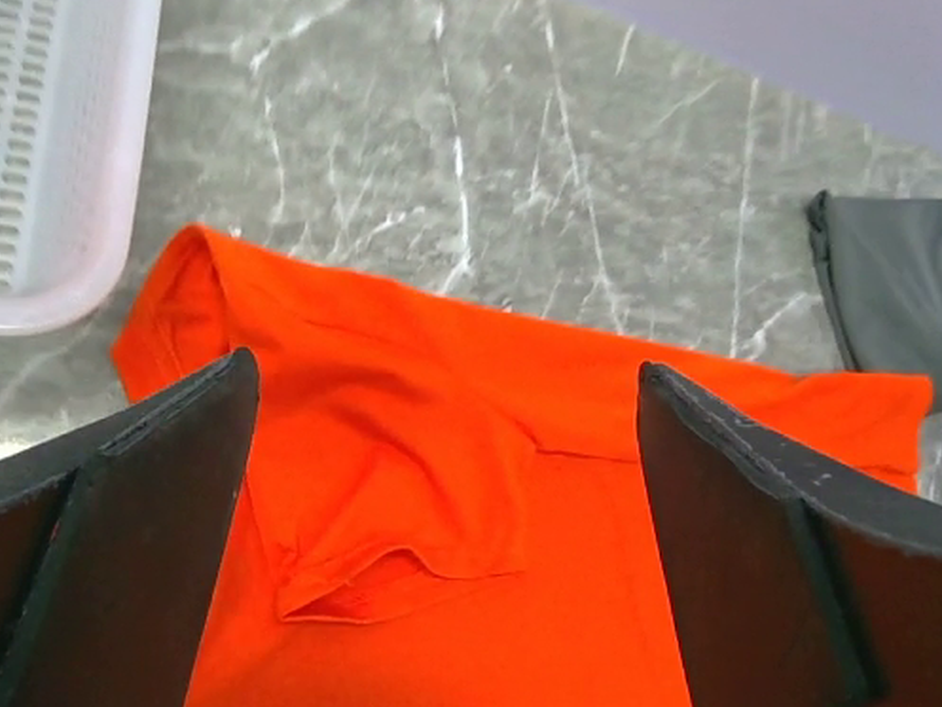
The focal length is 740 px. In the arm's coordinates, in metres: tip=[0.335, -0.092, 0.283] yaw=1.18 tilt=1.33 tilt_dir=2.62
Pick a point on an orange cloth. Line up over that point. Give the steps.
Orange cloth: pixel (446, 495)
Going straight down, the gripper lands at: (210, 515)
Gap right in the picture ≈ 0.121 m
Gap up in the picture ≈ 0.017 m
Picture right, in the arm's axes = (cos(yaw), sin(yaw)) = (cos(1.18), sin(1.18)) = (0.381, 0.925)
Picture up, in the arm's axes = (-sin(yaw), cos(yaw)) = (-0.925, 0.381)
Move = gap right × picture right + gap up × picture up = 0.121 × (0.381, 0.925) + 0.017 × (-0.925, 0.381) = (0.030, 0.118) m
Goal = tip + move = (0.335, -0.092) + (0.030, 0.118) = (0.365, 0.026) m
Length of the move = √(0.030² + 0.118²) = 0.122 m
Lined up to begin with (within 0.02 m)? 0.122 ≥ 0.02, so no
